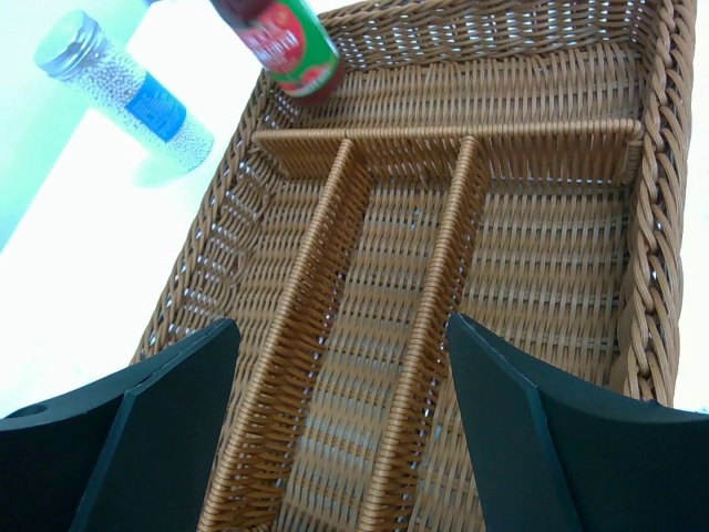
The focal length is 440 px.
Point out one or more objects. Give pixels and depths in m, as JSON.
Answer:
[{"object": "wicker tray", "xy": [656, 221], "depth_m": 0.195}]

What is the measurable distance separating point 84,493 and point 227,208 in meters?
0.281

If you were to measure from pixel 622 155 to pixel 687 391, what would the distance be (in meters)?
0.125

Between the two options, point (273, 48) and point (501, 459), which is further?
point (273, 48)

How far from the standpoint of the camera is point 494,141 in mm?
251

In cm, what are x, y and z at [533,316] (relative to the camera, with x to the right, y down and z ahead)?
(10.1, 2.7, 24.8)

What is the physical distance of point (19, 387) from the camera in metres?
0.428

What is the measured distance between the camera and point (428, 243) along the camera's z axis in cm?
29.5

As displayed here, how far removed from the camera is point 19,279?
1.679 feet

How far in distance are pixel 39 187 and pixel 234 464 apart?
611 millimetres

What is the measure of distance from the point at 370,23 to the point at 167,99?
19.9cm

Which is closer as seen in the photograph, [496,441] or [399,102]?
[496,441]

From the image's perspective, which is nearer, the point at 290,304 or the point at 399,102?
the point at 290,304

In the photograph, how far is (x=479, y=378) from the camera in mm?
111

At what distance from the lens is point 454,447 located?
236 millimetres

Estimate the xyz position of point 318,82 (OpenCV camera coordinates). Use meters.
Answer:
(-0.028, -0.137, 0.318)

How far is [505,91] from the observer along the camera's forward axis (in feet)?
1.046

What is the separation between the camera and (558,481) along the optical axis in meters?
0.067
